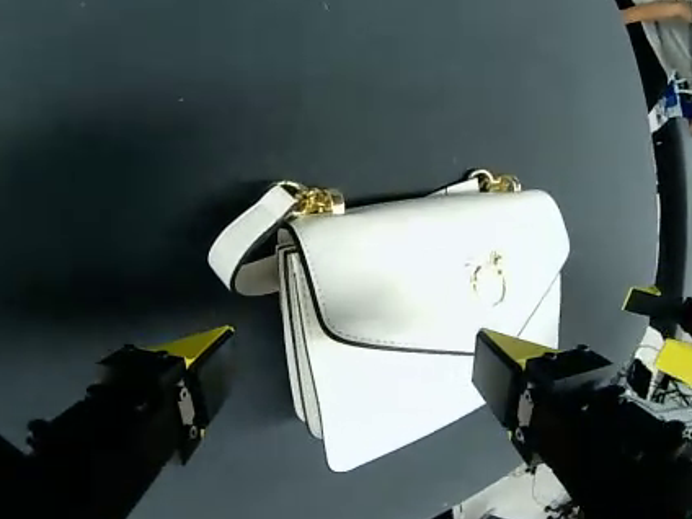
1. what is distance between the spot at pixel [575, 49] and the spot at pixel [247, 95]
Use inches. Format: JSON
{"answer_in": 15.5}
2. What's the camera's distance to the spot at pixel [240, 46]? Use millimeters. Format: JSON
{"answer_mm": 171}
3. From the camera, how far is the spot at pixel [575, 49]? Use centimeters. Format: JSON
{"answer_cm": 29.6}
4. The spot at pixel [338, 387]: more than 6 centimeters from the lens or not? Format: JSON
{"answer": true}
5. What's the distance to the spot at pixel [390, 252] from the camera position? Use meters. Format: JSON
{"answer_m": 0.162}
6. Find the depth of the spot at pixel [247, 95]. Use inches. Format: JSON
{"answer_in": 7.0}
